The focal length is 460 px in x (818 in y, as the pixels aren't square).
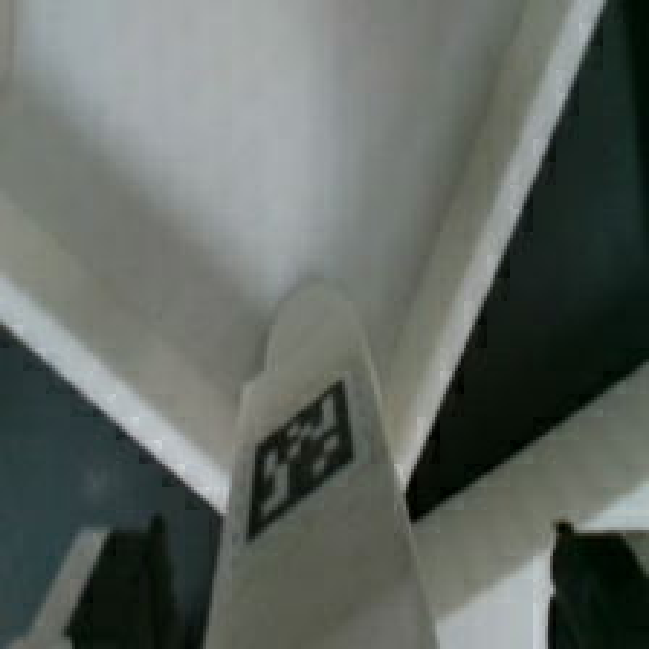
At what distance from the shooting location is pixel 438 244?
0.471 feet

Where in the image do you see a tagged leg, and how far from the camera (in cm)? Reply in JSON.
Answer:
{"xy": [305, 450], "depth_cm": 8.7}

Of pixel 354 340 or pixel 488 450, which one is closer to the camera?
pixel 354 340

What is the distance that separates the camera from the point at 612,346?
0.156 meters

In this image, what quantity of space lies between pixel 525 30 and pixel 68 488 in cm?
16.4

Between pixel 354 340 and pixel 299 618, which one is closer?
pixel 299 618

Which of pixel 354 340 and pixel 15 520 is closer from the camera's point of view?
pixel 354 340

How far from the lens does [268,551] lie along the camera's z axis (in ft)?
0.243

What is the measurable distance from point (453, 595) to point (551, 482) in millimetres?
39

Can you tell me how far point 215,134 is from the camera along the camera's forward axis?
5.29 inches

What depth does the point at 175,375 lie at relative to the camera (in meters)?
0.138

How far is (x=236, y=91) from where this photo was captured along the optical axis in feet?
0.435

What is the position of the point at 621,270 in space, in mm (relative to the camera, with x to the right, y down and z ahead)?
(97, -9, 152)

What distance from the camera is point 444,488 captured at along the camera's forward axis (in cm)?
16.1

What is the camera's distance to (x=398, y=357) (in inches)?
5.71

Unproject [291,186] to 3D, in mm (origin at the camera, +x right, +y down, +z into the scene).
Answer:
(-12, -23, 138)

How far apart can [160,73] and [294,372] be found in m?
0.064

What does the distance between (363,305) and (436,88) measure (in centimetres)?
4.3
